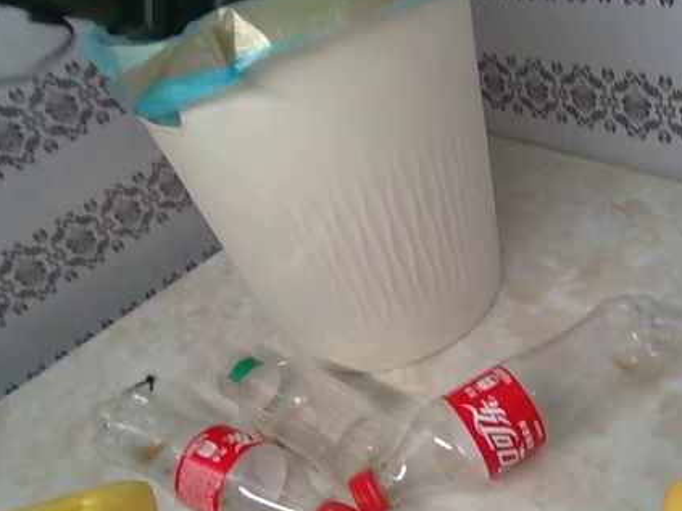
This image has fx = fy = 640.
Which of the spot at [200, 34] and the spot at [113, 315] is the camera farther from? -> spot at [113, 315]
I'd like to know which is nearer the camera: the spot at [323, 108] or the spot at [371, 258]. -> spot at [323, 108]
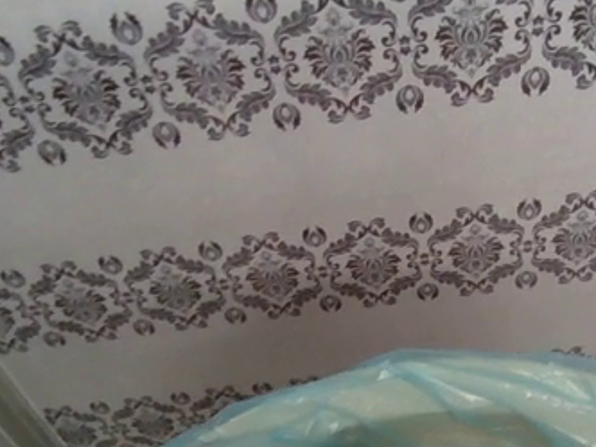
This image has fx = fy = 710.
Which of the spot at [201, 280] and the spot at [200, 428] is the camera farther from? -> spot at [201, 280]
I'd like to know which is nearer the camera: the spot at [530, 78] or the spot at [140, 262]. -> spot at [530, 78]
